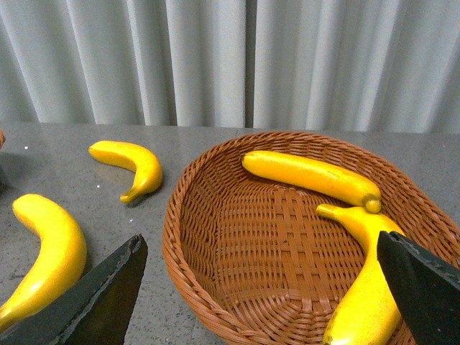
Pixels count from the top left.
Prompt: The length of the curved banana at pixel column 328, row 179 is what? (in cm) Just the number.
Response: 17.9

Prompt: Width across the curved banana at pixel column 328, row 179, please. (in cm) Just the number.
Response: 3.7

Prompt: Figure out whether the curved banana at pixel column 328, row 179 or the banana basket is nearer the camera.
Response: banana basket

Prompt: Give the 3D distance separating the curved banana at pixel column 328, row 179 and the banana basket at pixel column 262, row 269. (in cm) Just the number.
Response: 14.4

